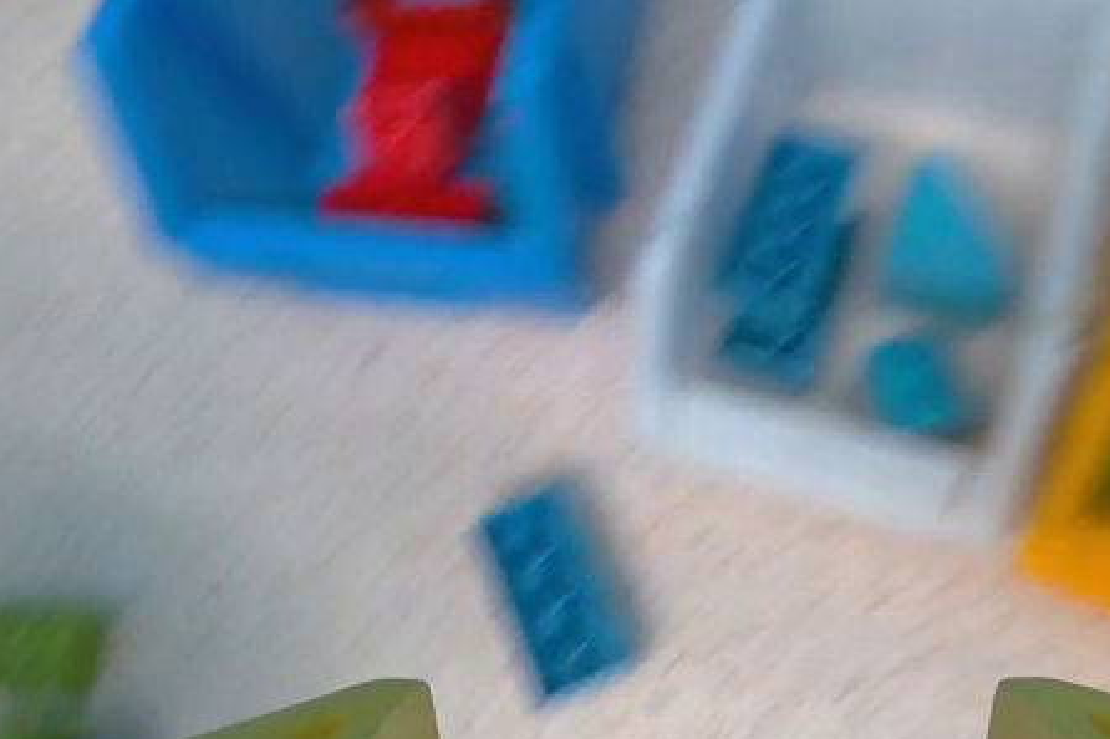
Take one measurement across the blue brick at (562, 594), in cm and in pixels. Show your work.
True size ≈ 6.2 cm
Edge pixels: (525, 495), (593, 677)
Size in the image = √((593 − 525)² + (677 − 495)²) = 194 px
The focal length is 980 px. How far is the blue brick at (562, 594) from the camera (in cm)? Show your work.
Distance from the camera = focal length × true size ÷ size in the image = 980 × 6.2 ÷ 194 = 31.3 cm
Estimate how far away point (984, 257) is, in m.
0.319
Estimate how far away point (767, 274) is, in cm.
31.8
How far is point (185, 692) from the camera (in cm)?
33.3
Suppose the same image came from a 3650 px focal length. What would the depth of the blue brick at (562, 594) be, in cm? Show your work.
Distance from the camera = focal length × true size ÷ size in the image = 3650 × 6.2 ÷ 194 = 116.6 cm
